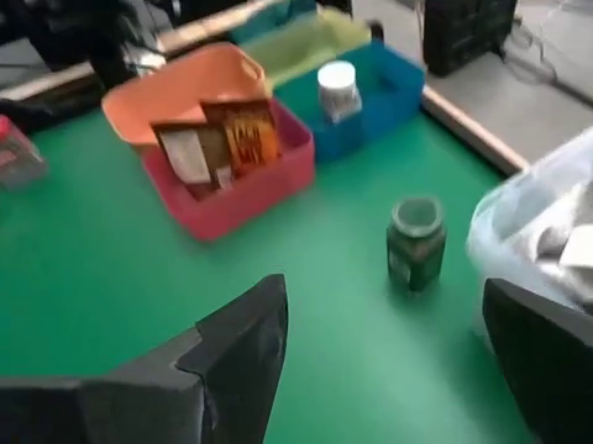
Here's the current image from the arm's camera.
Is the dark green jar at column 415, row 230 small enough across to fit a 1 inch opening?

No.

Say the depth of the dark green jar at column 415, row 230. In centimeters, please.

About 33.2 centimeters.

